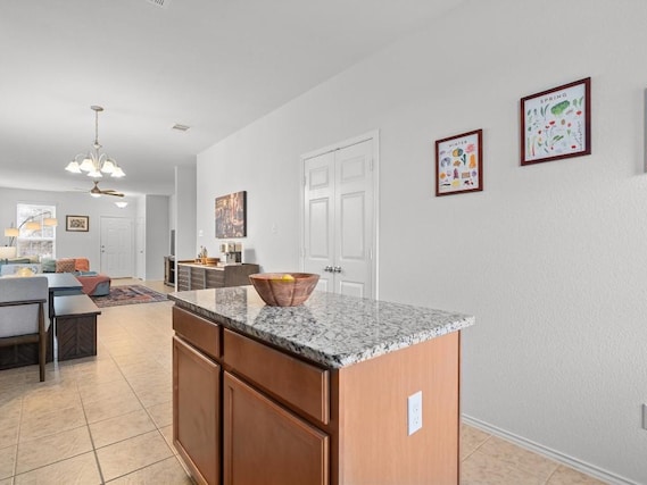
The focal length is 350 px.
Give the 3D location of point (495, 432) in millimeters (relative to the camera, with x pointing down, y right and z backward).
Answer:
(1162, 1047, -2192)

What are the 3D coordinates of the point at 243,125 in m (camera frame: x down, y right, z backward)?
(-1.60, -1.09, -4.74)

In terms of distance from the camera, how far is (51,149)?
5.60 metres

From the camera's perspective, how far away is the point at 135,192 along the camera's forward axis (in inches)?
408

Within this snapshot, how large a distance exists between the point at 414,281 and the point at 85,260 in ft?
28.7

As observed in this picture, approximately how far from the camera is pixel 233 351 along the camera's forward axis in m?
1.26

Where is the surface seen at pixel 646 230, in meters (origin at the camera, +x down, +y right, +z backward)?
(-0.06, 1.47, -1.67)

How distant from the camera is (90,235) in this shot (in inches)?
415

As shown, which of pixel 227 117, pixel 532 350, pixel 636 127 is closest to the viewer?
pixel 636 127

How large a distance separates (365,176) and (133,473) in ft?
8.32

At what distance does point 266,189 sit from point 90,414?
2.88 meters

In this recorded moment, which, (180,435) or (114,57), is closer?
(180,435)

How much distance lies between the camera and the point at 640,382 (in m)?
1.69

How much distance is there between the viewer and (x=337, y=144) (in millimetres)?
3321

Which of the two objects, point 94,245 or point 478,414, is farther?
point 94,245

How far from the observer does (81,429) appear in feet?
6.97

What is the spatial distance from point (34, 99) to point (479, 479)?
5081mm

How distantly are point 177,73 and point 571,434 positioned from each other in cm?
391

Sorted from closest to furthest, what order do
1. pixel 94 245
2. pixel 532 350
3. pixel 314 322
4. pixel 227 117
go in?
pixel 314 322 → pixel 532 350 → pixel 227 117 → pixel 94 245

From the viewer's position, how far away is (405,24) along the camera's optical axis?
101 inches

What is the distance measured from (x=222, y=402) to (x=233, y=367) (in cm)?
19

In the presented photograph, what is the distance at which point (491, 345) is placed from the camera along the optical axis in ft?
7.26

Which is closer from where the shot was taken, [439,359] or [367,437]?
[367,437]
